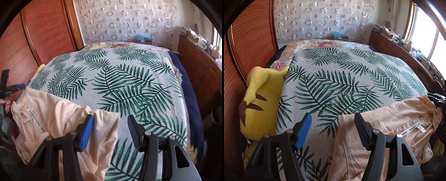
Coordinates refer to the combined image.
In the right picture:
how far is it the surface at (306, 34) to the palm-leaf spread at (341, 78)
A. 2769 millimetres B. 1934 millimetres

B

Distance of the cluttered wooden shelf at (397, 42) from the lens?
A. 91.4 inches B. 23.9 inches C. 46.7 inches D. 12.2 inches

C

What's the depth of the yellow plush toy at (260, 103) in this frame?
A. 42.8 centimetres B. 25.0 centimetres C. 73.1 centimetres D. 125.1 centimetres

B

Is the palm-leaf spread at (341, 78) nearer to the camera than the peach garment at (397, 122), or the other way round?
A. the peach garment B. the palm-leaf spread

A

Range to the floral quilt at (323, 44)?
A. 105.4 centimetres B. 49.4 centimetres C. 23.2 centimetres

A

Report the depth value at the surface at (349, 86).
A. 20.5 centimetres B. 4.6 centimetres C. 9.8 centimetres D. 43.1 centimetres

A

